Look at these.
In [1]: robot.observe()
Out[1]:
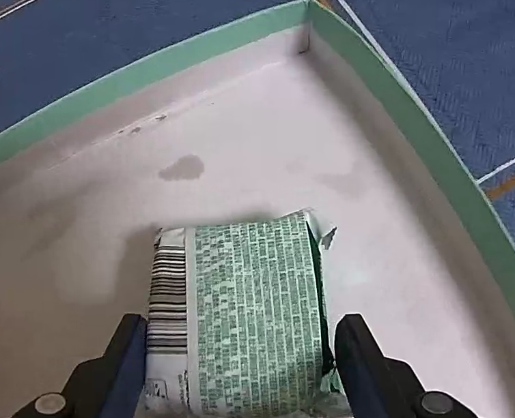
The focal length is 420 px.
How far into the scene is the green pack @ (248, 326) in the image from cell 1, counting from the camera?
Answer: Approx. 0.112 m
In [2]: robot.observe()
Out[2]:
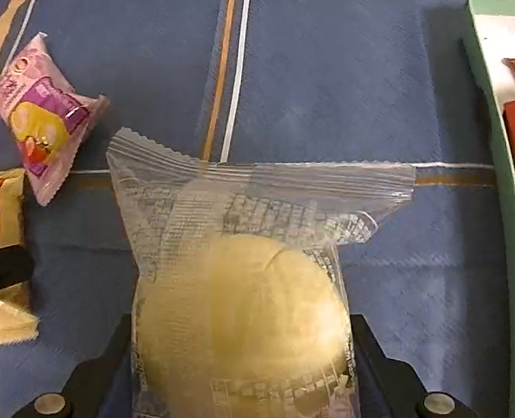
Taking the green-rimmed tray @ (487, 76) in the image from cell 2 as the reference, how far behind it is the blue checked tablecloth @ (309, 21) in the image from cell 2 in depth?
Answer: Approx. 0.062 m
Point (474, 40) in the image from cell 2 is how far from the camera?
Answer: Approx. 0.166 m
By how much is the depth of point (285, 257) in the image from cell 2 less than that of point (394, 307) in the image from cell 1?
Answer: 0.038 m
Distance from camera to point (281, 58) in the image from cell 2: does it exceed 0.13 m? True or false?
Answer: True
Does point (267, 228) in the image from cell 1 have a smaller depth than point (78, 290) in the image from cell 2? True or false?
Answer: True
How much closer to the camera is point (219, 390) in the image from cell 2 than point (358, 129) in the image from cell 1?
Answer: 0.075 m
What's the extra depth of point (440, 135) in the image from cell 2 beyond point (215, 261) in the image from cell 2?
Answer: Approx. 0.081 m
